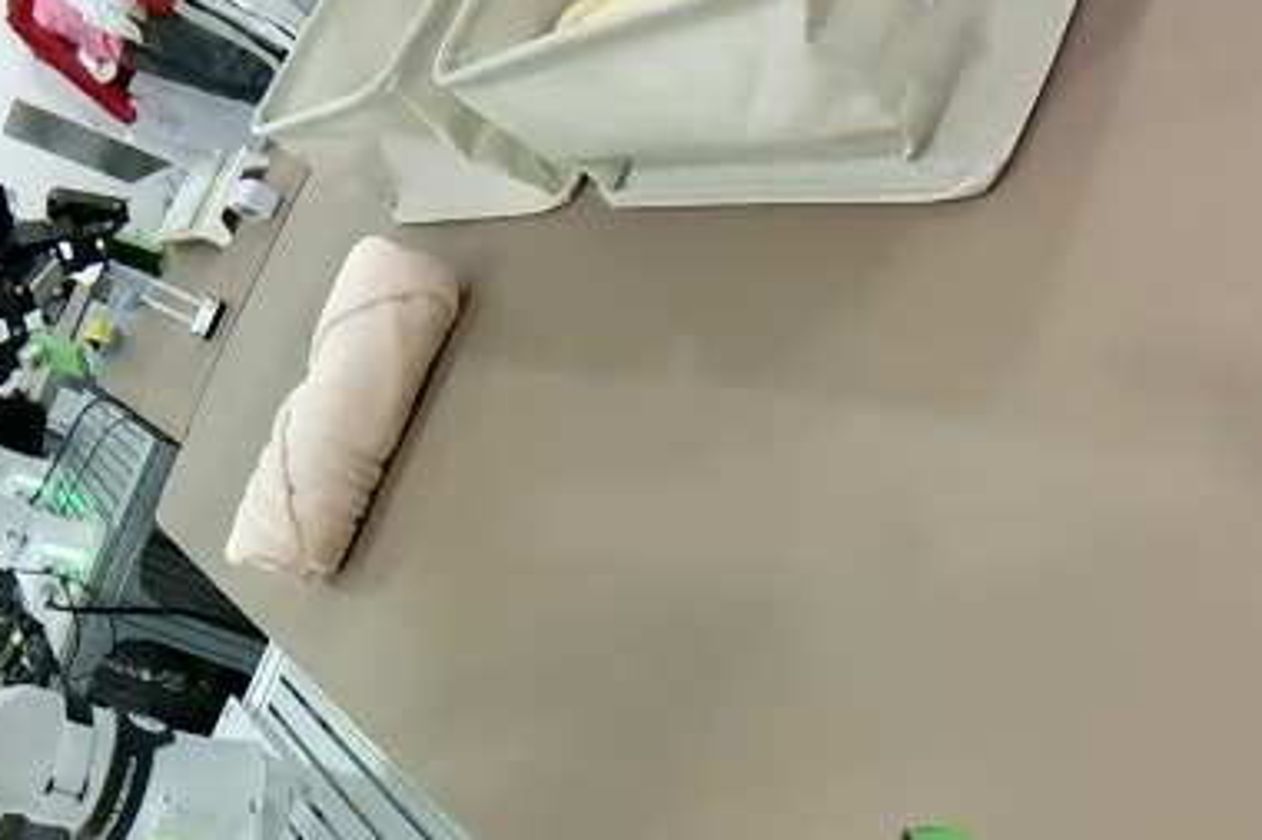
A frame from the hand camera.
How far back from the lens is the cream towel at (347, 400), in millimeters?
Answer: 694 millimeters or so.
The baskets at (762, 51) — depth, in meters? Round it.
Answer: That's 0.37 meters.
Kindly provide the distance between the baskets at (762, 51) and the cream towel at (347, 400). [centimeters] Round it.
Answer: About 38 centimeters.
